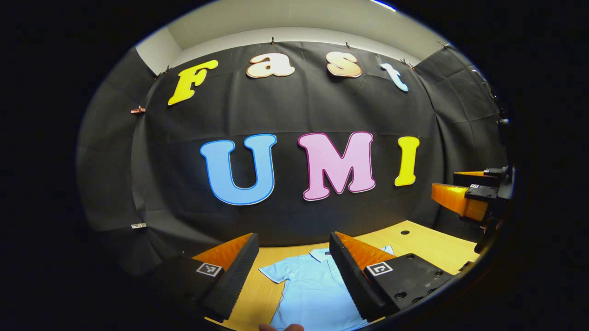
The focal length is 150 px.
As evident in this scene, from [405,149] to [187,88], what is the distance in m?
1.248

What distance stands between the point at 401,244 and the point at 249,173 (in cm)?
79.9

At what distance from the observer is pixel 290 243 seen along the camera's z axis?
0.644 meters

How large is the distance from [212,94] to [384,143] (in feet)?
2.934

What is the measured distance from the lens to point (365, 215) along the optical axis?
25.35 inches

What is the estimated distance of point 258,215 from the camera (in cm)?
61.5

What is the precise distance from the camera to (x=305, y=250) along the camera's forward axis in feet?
2.074

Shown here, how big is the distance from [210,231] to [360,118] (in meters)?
0.989

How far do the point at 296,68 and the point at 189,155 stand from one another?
0.712m

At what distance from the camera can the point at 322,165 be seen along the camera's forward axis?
24.23 inches

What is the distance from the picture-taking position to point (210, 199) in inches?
22.91

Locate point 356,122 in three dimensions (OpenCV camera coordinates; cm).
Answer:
(29.7, -24.4, 62.0)

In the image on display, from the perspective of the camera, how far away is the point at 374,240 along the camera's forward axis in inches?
23.09

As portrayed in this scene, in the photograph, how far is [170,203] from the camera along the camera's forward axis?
540mm

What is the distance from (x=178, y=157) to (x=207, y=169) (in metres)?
0.186

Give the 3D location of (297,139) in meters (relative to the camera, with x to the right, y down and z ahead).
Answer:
(0.015, -0.137, 0.601)

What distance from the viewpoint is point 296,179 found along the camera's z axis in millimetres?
612

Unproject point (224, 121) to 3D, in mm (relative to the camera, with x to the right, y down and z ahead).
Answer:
(-305, -234, 565)
